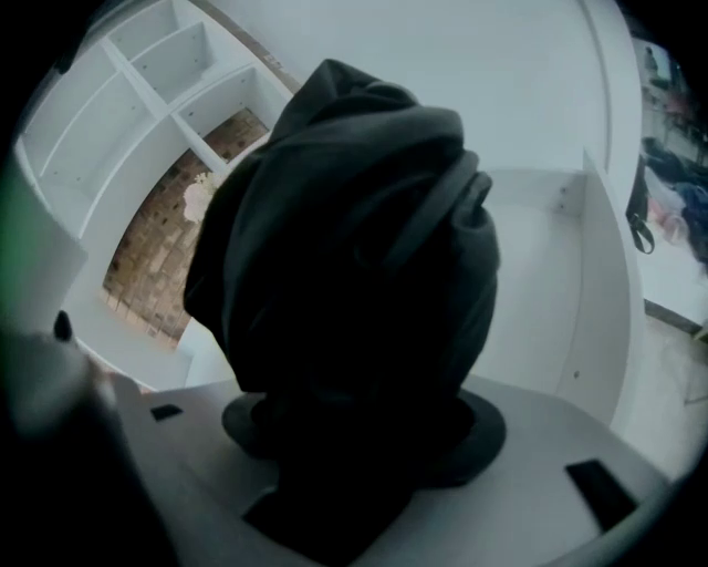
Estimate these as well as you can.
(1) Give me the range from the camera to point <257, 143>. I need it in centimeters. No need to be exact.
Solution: Approximately 32 cm.
